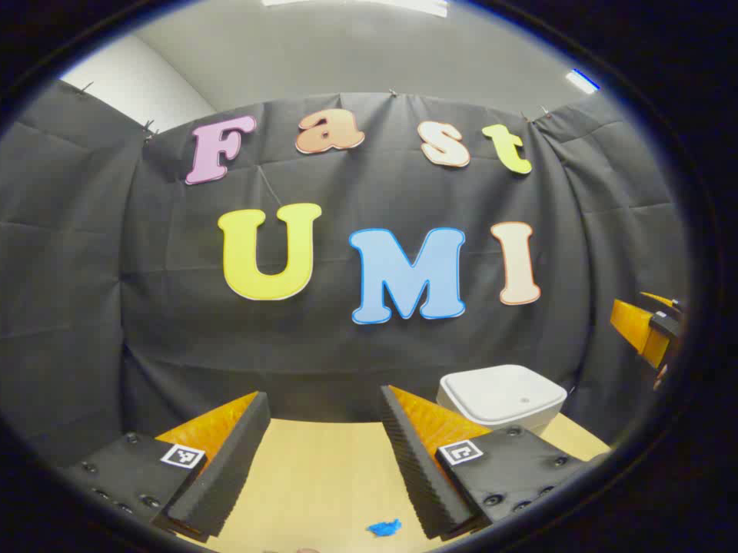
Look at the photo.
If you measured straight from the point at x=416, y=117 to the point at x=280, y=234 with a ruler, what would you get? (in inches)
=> 30.5 inches.
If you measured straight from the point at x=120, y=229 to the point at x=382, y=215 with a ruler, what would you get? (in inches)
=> 42.8 inches.
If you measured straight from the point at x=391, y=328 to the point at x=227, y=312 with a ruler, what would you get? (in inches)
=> 21.2 inches.
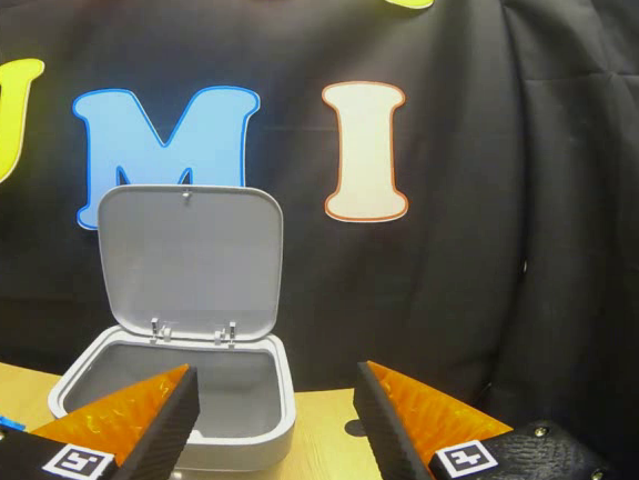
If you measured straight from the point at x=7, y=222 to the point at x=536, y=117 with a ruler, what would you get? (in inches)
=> 46.2 inches.
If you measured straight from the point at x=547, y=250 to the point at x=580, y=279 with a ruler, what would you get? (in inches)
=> 4.4 inches.
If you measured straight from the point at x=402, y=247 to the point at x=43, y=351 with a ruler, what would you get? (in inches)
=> 32.0 inches.
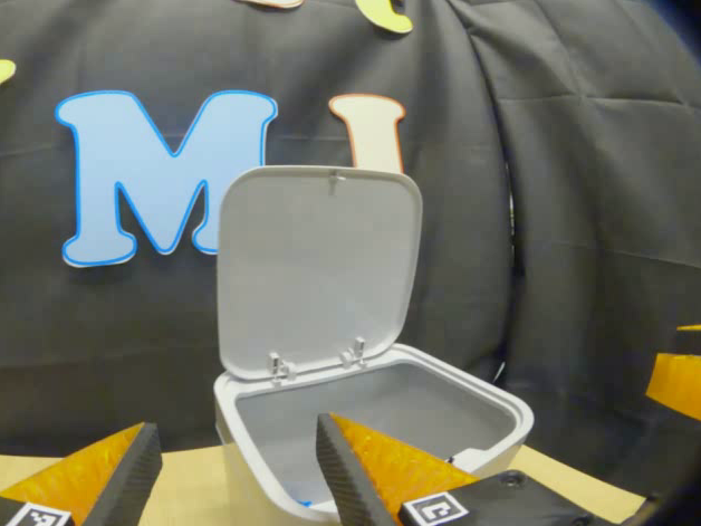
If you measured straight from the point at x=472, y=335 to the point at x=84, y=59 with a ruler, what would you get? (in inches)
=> 43.5 inches.
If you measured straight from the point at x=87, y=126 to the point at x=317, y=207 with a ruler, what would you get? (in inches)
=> 16.7 inches.
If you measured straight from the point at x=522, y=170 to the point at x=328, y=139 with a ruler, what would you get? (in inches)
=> 20.3 inches.
